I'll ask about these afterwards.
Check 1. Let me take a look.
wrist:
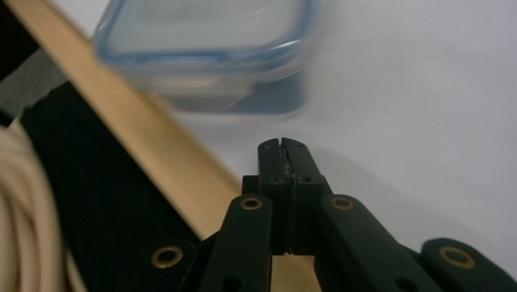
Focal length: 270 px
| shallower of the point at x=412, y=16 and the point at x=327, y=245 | point at x=327, y=245 |
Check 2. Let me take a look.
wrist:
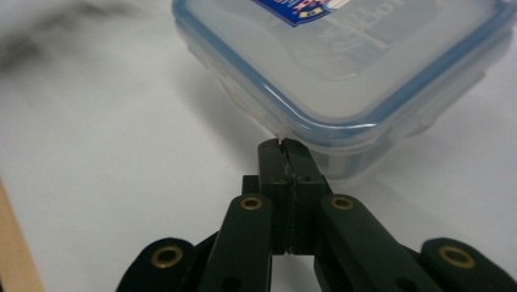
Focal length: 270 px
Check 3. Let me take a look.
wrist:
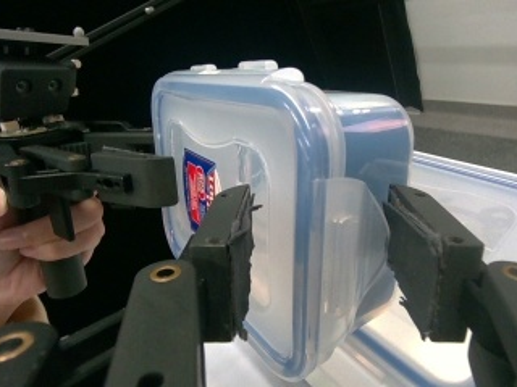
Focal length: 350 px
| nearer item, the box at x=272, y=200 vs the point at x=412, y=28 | box at x=272, y=200 |
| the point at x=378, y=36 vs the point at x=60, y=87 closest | point at x=60, y=87 |
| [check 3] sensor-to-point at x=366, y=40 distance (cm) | 123 |
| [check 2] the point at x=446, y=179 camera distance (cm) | 11 |
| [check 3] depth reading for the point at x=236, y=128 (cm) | 11 |
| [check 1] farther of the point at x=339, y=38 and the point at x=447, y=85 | point at x=339, y=38 |
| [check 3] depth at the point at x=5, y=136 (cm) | 21 |
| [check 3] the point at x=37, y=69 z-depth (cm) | 22 |
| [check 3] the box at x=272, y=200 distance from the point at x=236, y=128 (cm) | 3 |
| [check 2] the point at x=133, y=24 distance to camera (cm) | 23 |
